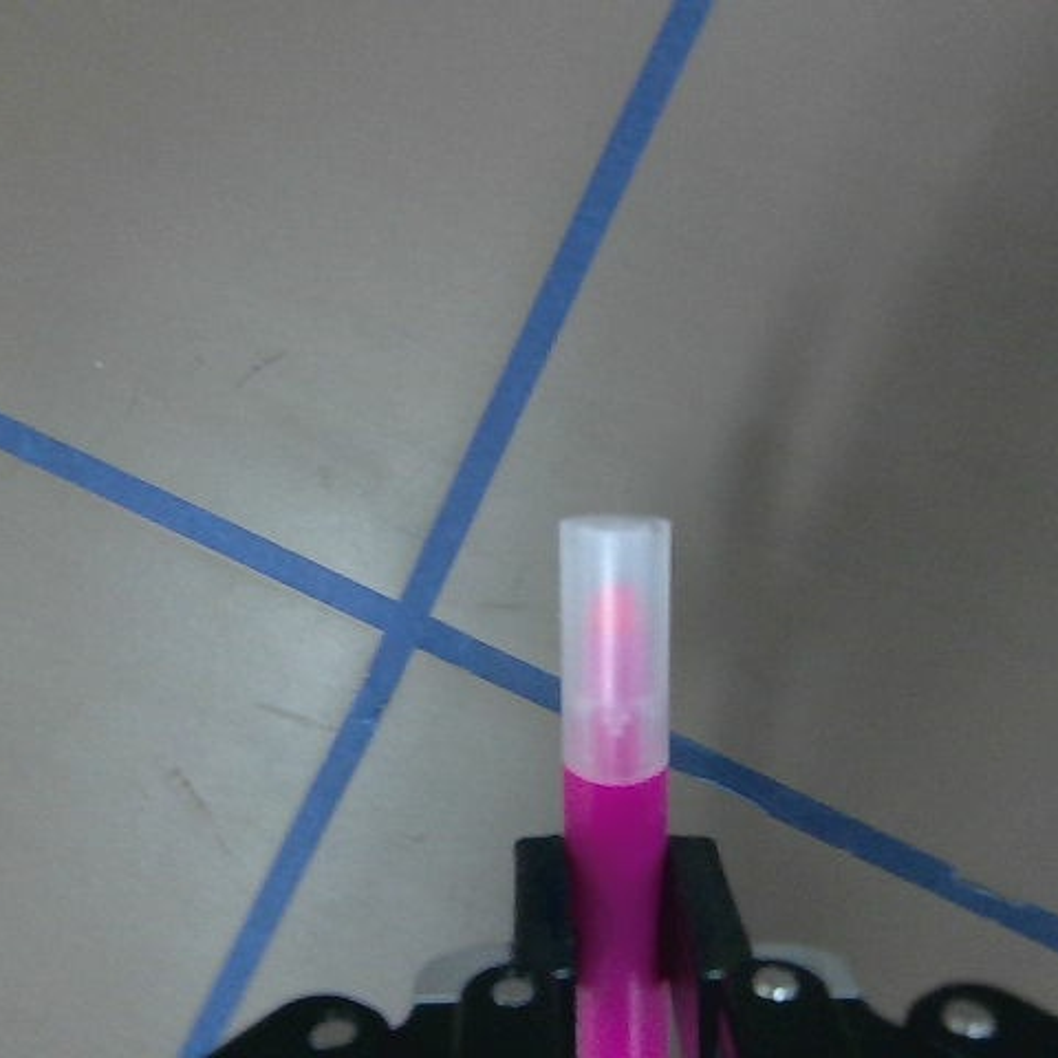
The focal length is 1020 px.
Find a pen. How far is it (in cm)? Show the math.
Location: (613, 560)
Edges: (565, 786), (666, 786)
Span in the image = 666 - 565 = 101 px
True span ~ 1.5 cm
Distance = focal length * true span / span in the image = 1020 * 1.5 / 101 = 15.1 cm
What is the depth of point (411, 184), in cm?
28.7
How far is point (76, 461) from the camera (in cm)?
30.5
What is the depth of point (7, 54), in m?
0.292
